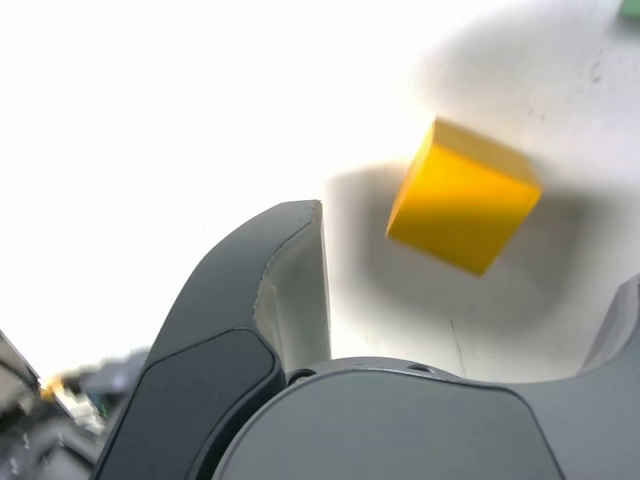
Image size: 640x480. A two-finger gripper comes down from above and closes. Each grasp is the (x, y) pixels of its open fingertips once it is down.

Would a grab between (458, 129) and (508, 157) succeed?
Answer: No

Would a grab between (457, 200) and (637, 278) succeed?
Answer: No

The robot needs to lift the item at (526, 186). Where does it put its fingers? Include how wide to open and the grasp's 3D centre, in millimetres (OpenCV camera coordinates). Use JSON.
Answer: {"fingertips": [[425, 267], [510, 77]], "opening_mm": 85, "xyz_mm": [59, -22, 157]}

